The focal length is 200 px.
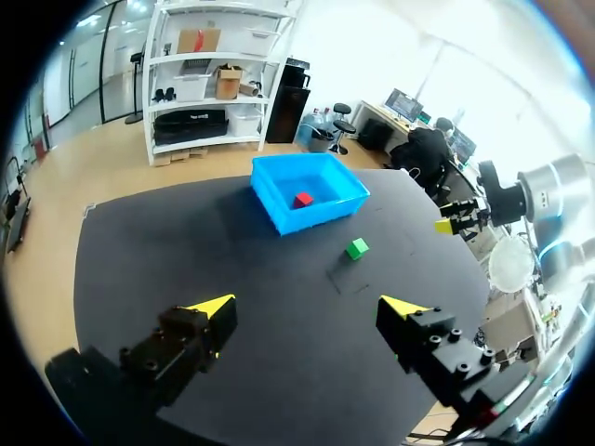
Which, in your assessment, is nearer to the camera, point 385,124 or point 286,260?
point 286,260

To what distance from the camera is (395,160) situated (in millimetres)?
1723

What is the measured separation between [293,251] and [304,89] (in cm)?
191.3

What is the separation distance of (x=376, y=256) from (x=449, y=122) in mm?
2023

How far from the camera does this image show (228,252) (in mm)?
316

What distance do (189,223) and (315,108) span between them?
2.246m

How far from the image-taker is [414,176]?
5.504ft

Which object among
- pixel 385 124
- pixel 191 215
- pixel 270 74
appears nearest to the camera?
pixel 191 215

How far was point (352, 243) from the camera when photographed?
0.380 meters

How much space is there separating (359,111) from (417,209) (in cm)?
242.2

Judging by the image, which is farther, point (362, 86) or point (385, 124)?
point (385, 124)

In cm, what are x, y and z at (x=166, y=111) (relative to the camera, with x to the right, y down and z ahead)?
(-131.2, -108.9, 125.1)

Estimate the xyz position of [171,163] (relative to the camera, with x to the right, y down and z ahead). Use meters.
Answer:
(-1.198, -0.573, 1.373)

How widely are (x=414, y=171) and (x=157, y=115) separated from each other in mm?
2543

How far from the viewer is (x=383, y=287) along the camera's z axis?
364 millimetres

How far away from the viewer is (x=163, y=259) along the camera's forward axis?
0.861ft

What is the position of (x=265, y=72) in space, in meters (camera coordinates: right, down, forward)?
(-0.418, -1.586, 1.515)

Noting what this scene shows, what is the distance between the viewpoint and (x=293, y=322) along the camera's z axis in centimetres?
27.4

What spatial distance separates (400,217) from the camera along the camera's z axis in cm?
54.9

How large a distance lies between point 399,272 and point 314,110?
2.191 meters

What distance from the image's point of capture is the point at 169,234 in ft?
0.964

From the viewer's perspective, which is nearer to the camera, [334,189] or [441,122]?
[334,189]

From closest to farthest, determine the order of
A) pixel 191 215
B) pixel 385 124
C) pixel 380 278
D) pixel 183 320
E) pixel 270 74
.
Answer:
pixel 183 320
pixel 191 215
pixel 380 278
pixel 270 74
pixel 385 124
